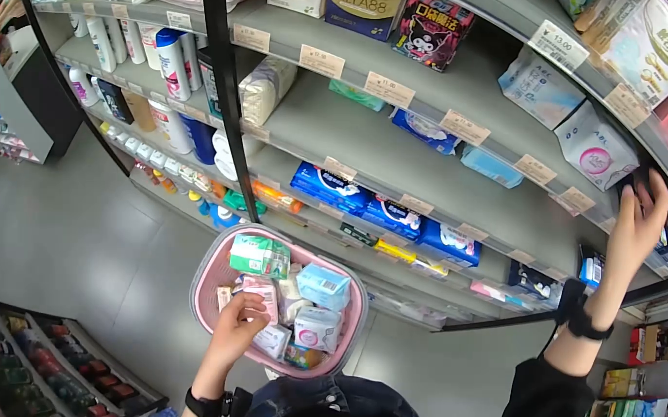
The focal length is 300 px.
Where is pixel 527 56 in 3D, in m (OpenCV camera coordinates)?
(0.249, -0.204, 0.295)

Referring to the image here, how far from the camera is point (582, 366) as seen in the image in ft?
0.813

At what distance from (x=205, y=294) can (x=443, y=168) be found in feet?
2.029

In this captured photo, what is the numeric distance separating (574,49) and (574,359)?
1.201ft

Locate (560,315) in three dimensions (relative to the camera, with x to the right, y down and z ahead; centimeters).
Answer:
(32.0, 15.7, 31.5)

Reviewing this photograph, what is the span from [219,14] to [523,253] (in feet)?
2.025

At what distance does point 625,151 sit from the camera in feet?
0.821

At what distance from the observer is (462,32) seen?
279 mm

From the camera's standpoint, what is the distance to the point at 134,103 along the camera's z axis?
0.662 m

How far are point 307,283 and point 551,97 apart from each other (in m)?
0.629

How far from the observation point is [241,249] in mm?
668

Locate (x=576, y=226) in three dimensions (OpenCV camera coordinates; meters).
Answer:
(0.548, 0.043, 0.515)

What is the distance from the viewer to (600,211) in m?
0.299

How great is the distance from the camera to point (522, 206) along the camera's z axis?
0.518 metres

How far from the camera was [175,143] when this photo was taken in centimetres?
72.0

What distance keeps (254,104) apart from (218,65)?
0.339 ft

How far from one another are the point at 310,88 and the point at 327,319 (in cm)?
50.7

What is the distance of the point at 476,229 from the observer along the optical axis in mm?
481

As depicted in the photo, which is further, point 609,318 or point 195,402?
point 195,402
